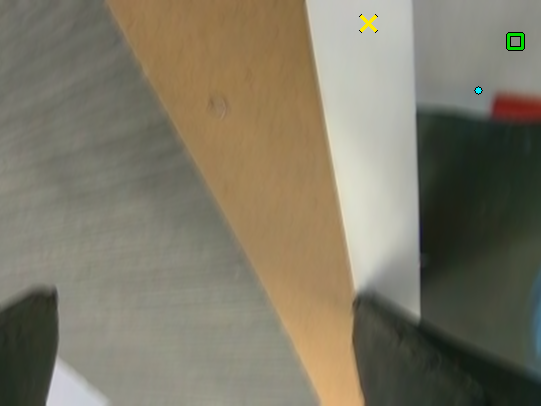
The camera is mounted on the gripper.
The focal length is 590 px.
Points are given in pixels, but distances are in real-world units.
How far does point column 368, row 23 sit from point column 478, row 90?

0.8 inches.

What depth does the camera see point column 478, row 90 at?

4.0 inches.

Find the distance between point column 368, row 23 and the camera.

3.8 inches.

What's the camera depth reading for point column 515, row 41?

3.7 inches.

